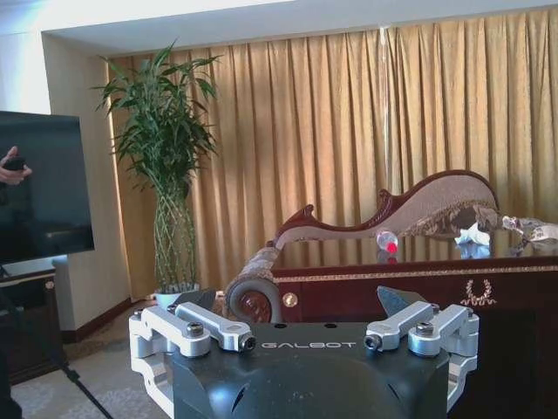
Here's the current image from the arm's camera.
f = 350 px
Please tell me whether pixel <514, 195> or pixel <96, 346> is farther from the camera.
Pixel <514, 195>
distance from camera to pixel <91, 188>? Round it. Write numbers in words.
Two hundred eighty-eight centimetres
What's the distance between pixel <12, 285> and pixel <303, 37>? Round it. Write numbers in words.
Two hundred eighty-eight centimetres
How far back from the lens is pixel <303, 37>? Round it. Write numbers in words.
Three hundred three centimetres
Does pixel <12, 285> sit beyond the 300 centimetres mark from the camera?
No
